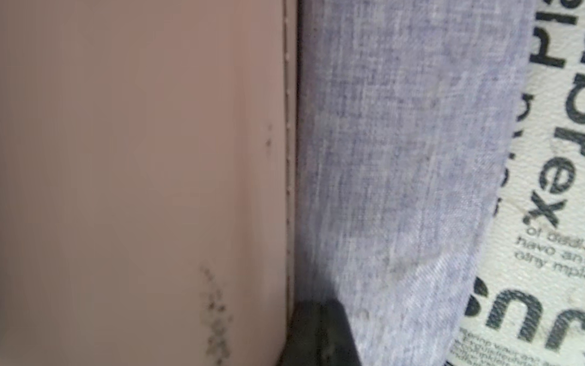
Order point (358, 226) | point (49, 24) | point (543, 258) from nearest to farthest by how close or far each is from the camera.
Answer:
point (49, 24) < point (358, 226) < point (543, 258)

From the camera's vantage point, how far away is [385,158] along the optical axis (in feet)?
0.264

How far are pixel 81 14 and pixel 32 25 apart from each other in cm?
1.0

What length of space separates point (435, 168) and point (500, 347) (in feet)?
0.240

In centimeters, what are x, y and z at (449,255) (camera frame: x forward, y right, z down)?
(9.4, 4.0, 1.6)

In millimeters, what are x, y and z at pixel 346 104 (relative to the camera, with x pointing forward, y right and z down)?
(76, 12, -16)

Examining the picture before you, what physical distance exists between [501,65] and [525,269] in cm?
6.3

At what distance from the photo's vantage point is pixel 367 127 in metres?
0.078

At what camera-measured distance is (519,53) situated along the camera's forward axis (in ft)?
0.249

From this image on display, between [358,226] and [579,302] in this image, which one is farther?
[579,302]

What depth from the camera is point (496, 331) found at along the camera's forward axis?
120mm

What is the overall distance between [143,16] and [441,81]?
2.34 inches

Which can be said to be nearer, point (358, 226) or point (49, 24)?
point (49, 24)

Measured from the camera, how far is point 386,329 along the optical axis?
9.8 cm

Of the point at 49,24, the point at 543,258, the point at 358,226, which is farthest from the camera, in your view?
the point at 543,258

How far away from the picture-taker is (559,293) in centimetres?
10.9

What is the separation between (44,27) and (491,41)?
0.087 meters

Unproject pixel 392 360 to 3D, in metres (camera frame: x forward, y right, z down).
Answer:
(0.103, 0.027, 0.042)

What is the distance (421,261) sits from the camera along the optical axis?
0.302 ft

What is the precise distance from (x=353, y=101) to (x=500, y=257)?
7.1cm

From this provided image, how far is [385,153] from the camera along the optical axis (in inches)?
3.15

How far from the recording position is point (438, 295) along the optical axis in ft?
0.324

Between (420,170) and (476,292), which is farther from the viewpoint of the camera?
(476,292)
